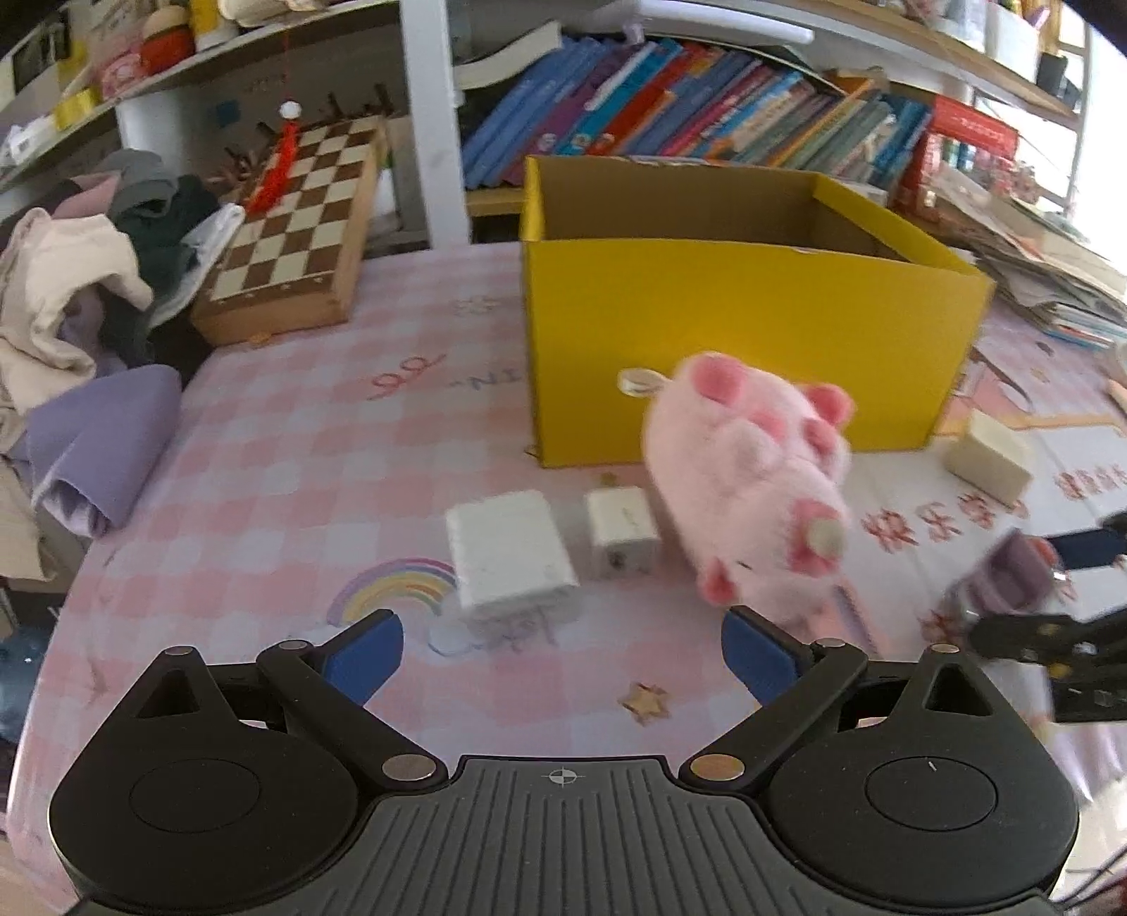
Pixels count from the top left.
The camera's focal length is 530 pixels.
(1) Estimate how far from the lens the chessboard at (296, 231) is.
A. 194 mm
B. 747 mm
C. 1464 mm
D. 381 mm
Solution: D
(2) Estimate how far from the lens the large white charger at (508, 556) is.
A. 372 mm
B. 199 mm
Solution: B
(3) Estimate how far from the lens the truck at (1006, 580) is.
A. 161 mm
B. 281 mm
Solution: A
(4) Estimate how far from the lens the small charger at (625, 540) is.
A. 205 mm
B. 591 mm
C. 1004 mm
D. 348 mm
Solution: A
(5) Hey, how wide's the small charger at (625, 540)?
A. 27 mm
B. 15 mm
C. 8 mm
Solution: A
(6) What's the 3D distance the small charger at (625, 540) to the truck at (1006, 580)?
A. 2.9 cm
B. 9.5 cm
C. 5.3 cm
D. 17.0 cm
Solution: D
